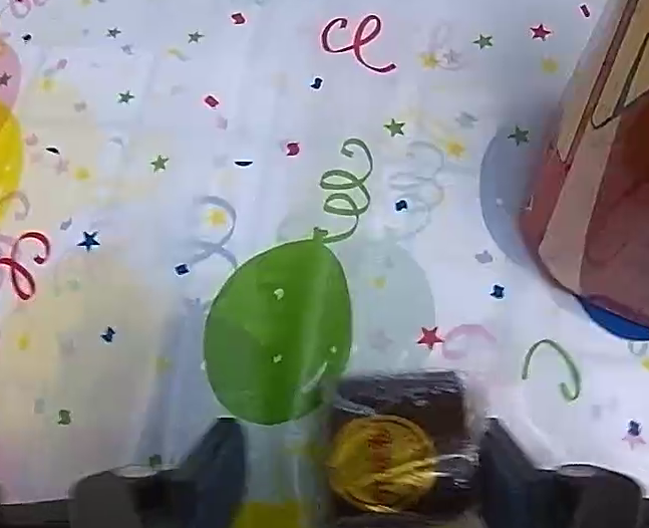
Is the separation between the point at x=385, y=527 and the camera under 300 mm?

Yes

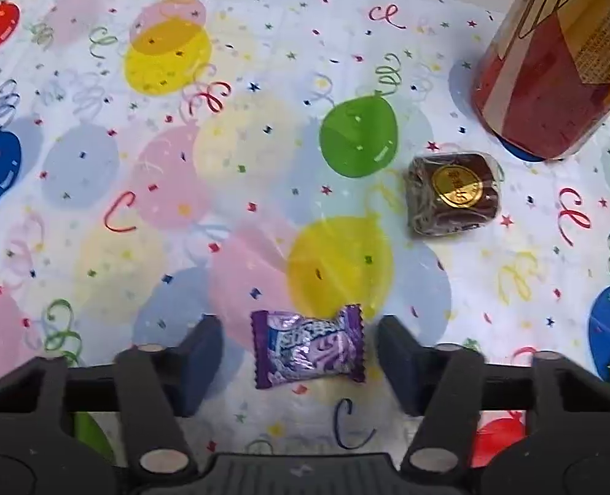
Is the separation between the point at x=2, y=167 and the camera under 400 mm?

Yes

